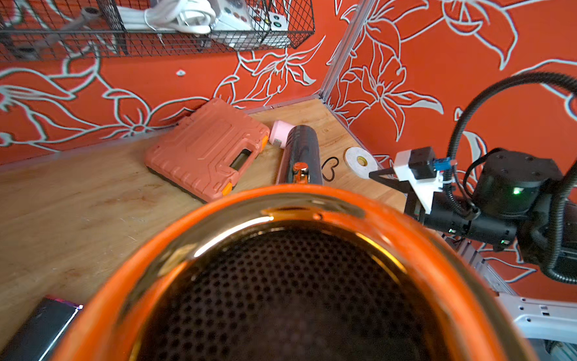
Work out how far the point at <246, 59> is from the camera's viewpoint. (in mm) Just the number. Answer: 587
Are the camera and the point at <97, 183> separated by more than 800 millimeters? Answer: No
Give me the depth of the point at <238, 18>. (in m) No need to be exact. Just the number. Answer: 0.37
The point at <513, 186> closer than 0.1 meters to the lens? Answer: No
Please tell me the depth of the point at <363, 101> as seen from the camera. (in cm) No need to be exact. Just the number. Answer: 84
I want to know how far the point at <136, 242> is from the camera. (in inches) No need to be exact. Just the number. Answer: 17
